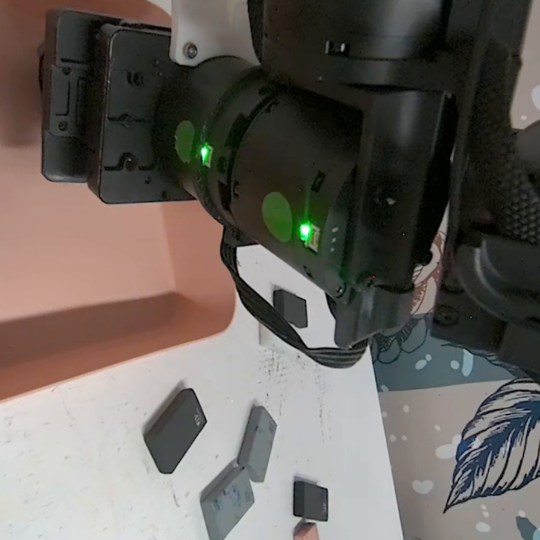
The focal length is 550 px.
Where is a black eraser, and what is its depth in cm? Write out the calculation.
Pixel: (173, 431)
Endpoints: (153, 459), (197, 398)
Apparent size = √((197 - 153)² + (459 - 398)²) = 75 px
True size ≈ 4.5 cm
Distance = focal length · true size / apparent size = 550 · 4.5 / 75 = 33.0 cm
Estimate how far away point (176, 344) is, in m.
0.299
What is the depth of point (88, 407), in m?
0.281
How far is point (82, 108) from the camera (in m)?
0.226
